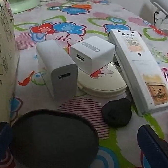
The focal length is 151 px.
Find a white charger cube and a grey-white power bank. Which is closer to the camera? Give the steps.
White charger cube: pixel (92, 53), depth: about 17.0 cm
Grey-white power bank: pixel (58, 71), depth: about 13.6 cm
Comparison: 13.6 < 17.0
Closer: grey-white power bank
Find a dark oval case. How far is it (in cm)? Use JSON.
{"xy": [54, 142], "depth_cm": 11.2}
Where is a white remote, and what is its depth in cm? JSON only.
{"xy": [141, 71], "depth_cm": 15.5}
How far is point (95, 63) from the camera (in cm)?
17.4
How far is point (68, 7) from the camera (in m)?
0.43
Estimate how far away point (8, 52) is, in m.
0.16
